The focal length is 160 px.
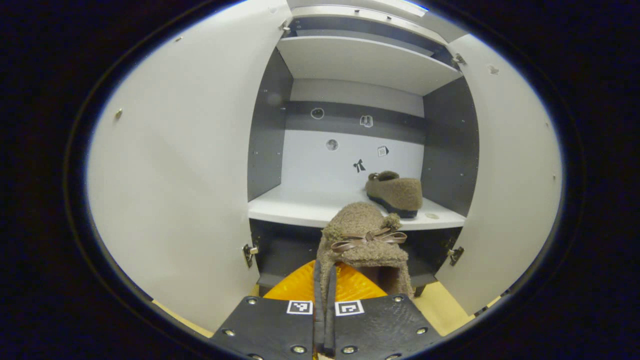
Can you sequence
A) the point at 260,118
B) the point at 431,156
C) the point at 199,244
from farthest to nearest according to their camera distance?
the point at 431,156
the point at 260,118
the point at 199,244

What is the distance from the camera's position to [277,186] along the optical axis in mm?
515

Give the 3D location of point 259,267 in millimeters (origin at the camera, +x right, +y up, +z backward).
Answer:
(-163, -261, -349)

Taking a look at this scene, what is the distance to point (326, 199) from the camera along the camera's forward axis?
0.420 metres

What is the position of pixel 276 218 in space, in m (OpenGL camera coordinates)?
(-0.084, -0.080, -0.291)

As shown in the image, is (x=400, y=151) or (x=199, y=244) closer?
(x=199, y=244)

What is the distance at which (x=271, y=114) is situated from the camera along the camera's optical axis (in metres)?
0.380

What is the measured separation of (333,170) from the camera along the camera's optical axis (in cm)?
53.2

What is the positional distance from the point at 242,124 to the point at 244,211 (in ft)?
0.598

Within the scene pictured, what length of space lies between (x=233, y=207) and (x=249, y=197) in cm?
9.2

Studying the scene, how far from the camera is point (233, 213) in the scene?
24.2cm

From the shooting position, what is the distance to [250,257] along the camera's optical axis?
29.2cm

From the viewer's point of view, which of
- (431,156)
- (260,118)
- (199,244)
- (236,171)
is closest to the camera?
(199,244)

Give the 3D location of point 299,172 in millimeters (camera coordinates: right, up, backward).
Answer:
(-72, 38, -547)

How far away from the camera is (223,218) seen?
212mm

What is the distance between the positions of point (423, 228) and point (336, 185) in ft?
1.084

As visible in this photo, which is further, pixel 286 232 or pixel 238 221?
pixel 286 232

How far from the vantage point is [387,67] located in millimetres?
322

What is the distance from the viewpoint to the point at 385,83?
421 millimetres

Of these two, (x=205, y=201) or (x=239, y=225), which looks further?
(x=239, y=225)

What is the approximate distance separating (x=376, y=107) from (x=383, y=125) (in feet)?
0.246

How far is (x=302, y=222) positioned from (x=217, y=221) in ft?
0.491

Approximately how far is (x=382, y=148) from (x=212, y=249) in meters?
0.545
